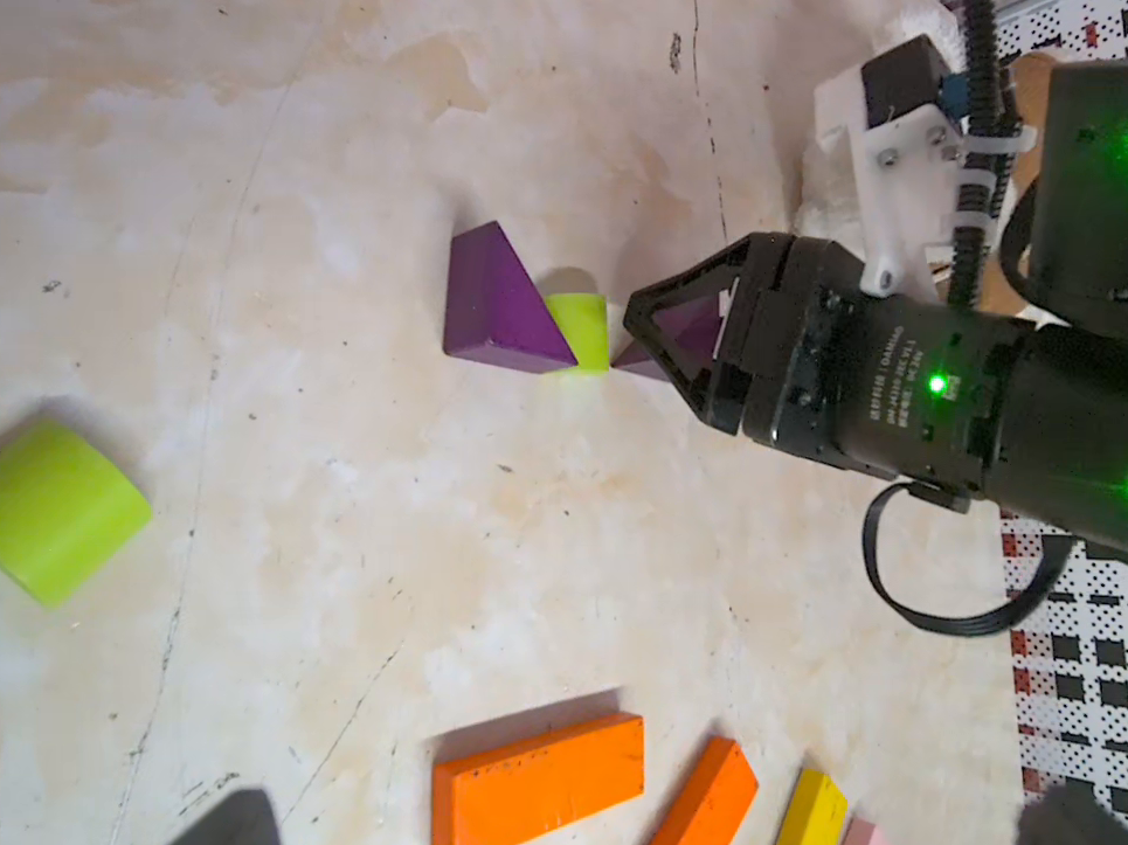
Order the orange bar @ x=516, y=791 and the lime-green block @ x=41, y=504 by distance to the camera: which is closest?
the lime-green block
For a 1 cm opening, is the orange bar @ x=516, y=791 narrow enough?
nope
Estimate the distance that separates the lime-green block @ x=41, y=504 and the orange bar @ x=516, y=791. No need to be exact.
17 cm
